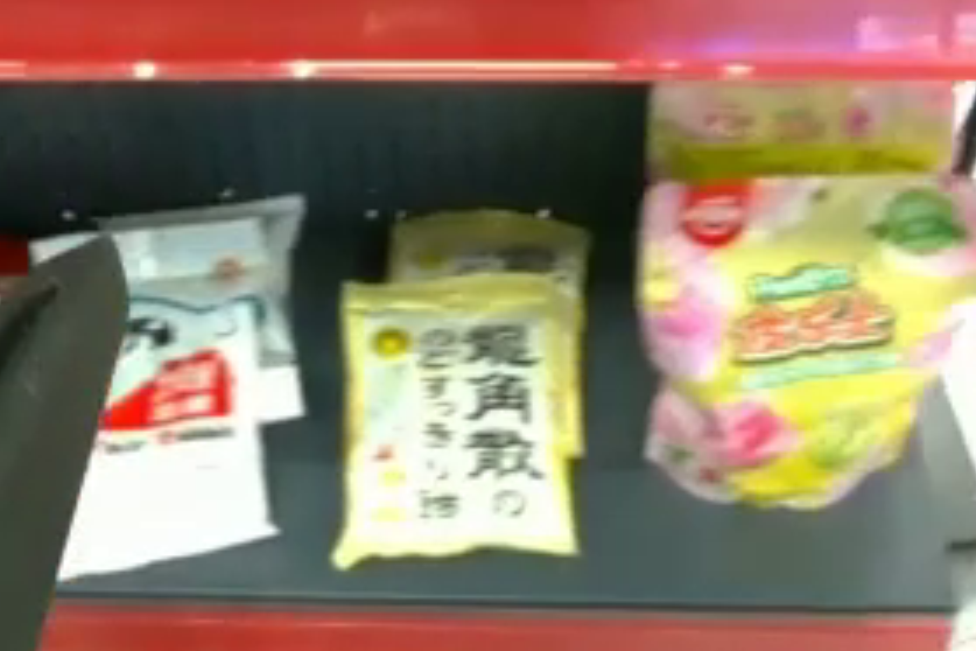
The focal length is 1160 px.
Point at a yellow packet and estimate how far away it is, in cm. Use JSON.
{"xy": [460, 404], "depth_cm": 67.5}
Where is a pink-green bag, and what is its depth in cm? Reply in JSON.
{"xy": [792, 320], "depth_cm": 57.4}
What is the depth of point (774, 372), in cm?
59.1
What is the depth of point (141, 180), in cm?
78.7
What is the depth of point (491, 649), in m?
0.636
